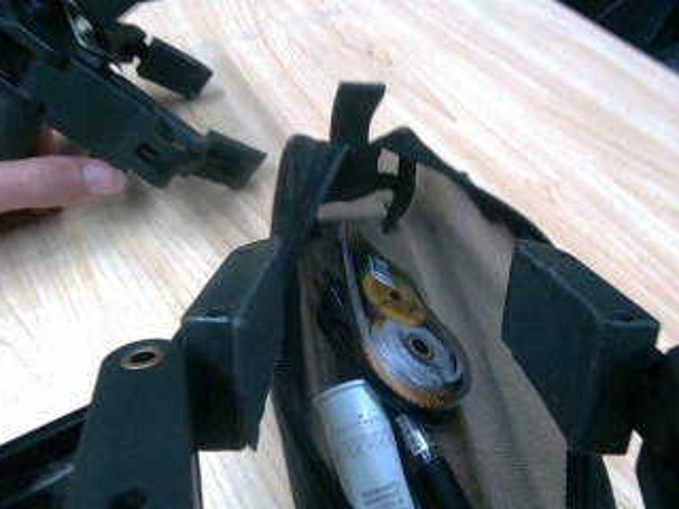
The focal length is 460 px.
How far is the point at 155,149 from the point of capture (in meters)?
0.20

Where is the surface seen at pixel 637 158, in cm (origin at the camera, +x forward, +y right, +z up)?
(29.2, 19.3, 6.3)

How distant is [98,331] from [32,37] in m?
0.12

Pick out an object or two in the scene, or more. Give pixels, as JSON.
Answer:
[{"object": "white cylindrical tube", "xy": [361, 446]}, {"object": "dark pen", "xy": [425, 463]}, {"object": "correction tape dispenser", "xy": [406, 344]}]

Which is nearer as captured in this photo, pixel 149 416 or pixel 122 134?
pixel 149 416

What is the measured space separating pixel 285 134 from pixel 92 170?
0.12 metres

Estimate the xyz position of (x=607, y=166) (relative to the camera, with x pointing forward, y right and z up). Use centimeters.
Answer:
(28.7, 17.0, 5.6)

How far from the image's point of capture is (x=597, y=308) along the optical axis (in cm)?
7.1

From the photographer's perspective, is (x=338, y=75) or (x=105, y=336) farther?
(x=338, y=75)

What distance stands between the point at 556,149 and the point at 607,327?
10.17 inches

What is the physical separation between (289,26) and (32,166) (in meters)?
0.23

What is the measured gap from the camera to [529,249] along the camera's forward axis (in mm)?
93

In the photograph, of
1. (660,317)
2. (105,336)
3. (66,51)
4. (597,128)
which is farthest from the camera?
(597,128)

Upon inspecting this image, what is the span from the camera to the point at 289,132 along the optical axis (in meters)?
0.29

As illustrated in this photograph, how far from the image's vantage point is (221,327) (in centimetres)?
7.0

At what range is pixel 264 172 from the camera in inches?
10.63

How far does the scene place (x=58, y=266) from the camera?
0.734 ft

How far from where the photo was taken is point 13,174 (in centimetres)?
19.7
